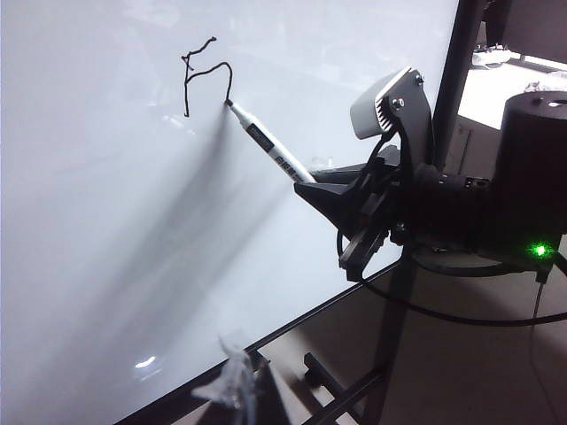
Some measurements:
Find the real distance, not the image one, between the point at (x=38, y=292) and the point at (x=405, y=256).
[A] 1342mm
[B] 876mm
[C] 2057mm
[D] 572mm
D
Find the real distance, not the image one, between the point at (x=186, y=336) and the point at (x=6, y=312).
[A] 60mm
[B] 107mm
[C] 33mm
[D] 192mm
D
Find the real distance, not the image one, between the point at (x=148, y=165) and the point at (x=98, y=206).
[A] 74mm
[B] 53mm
B
